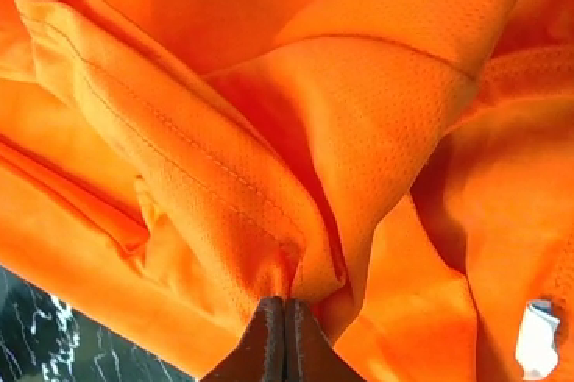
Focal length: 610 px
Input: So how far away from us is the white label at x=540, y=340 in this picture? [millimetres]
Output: 202 mm.
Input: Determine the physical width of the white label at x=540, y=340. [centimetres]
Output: 1.2 cm.
